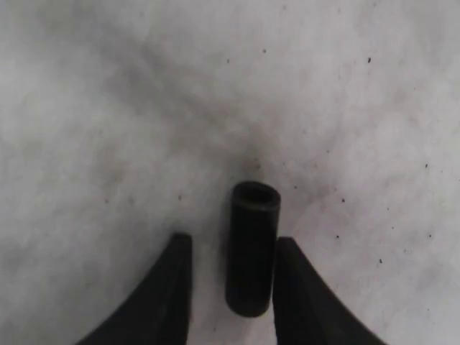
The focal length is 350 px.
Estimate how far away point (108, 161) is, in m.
0.104
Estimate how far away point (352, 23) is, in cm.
12.6
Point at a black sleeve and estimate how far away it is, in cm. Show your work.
Position in the image: (251, 248)
Edge pixels: (244, 316), (257, 181)
Size in pixels = sqrt((257 - 244)^2 + (316 - 181)^2) = 136 px
Actual size ≈ 4.7 cm
Distance = focal length * actual size / size in pixels = 350 * 4.7 / 136 = 12.1 cm
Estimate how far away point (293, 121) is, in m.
0.127
